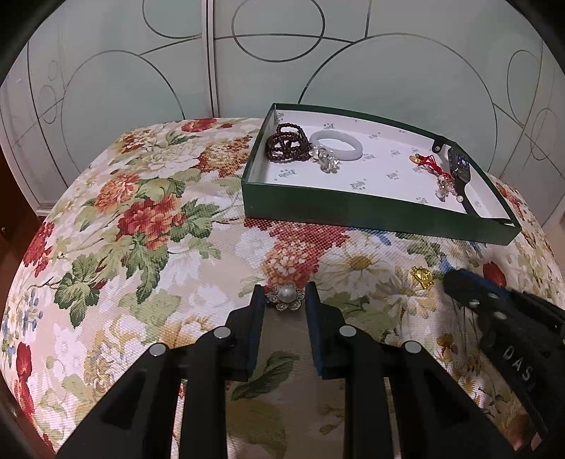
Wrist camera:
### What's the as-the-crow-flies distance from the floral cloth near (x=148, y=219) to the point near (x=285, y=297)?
about 13.9 cm

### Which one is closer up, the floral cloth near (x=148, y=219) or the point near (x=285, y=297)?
the point near (x=285, y=297)

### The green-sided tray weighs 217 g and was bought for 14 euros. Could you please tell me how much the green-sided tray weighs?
It weighs 217 g.

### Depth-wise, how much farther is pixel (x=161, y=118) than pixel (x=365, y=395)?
about 30.5 cm

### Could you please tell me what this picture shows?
A black gripper is reaching toward a small piece of jewelry on a floral cloth, with an open green-rimmed tray holding more jewelry behind it.

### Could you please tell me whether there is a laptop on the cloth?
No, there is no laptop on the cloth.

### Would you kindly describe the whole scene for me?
A surface covered with a floral cloth holds a white tray with dark green sides, and several pieces of jewelry lie inside it. A small sparkly ornament sits between dark gripper fingers in the foreground, and a small gold-colored ornament lies to the right. Pale panels decorated with curved and circular lines stand in the background.

